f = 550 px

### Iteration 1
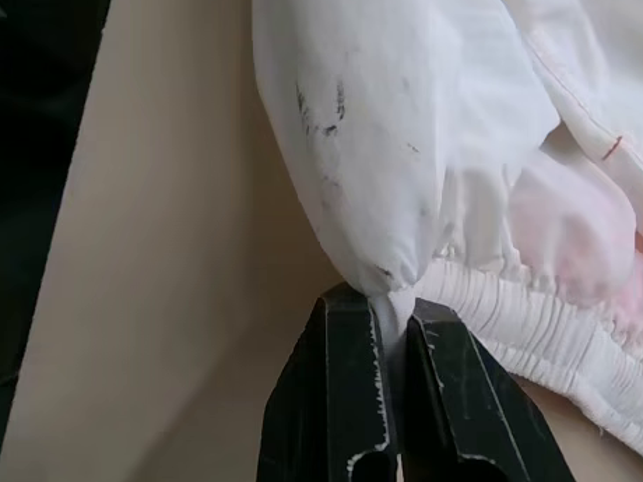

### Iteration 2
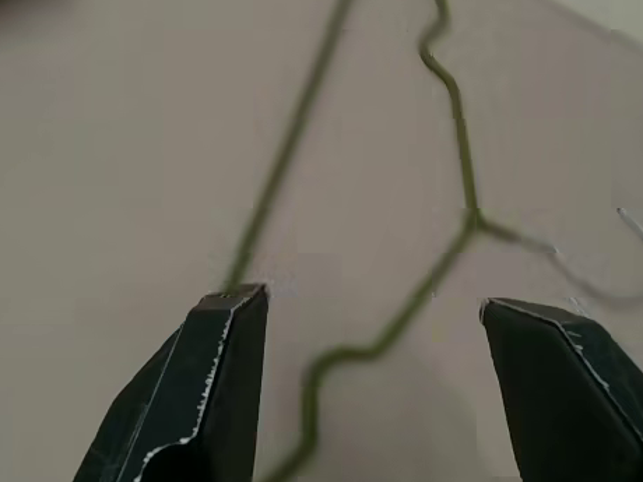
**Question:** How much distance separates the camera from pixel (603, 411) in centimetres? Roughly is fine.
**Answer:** 6 cm

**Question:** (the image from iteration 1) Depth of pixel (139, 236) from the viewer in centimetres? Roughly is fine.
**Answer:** 11 cm

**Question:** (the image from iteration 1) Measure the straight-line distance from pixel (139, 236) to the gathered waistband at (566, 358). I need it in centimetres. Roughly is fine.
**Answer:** 10 cm

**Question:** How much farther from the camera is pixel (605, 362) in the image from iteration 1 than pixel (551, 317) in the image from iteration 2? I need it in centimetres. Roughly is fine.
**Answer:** 5 cm

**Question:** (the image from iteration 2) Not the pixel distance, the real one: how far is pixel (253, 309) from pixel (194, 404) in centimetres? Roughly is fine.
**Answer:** 3 cm

